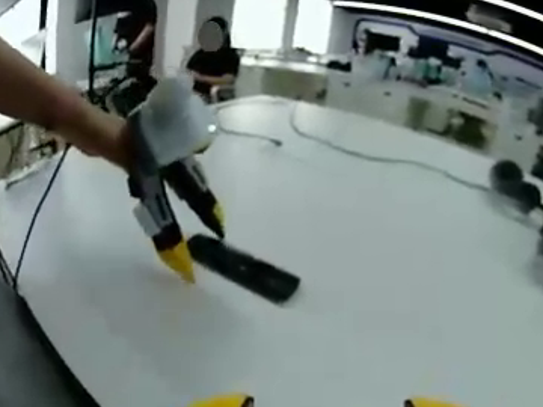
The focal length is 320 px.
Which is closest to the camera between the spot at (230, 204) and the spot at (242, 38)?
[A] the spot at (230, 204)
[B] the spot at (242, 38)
[A]
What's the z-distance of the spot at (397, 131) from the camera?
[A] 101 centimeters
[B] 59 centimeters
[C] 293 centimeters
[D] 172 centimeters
[A]
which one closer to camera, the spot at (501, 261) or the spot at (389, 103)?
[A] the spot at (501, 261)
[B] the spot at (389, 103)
[A]
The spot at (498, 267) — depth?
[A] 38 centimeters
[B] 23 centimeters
[A]
